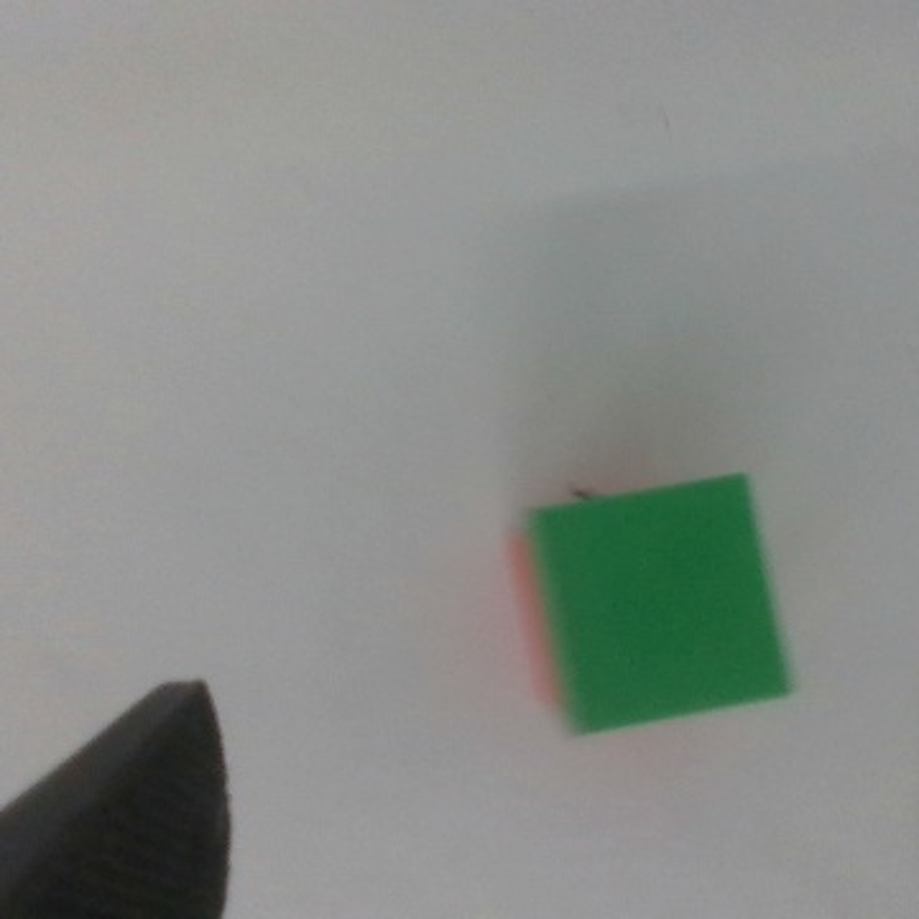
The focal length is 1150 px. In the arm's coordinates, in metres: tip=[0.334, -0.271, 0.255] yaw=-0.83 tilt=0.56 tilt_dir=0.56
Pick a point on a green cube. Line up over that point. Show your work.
Green cube: pixel (657, 601)
Going straight down, the gripper lands at: (501, 689)
Gap right in the picture ≈ 0.027 m
Gap up in the picture ≈ 0.019 m
Picture right, in the arm's axes = (cos(yaw), sin(yaw)) = (cos(-0.83), sin(-0.83)) = (0.675, -0.738)
Picture up, in the arm's axes = (-sin(yaw), cos(yaw)) = (0.738, 0.675)
Move = gap right · picture right + gap up · picture up = 0.027 · (0.675, -0.738) + 0.019 · (0.738, 0.675) = (0.032, -0.007) m
Target = tip + move = (0.334, -0.271) + (0.032, -0.007) = (0.366, -0.278) m
Length of the move = √(0.032² + (-0.007)²) = 0.033 m
Lined up already (within 0.02 m)? 0.033 ≥ 0.02, so no
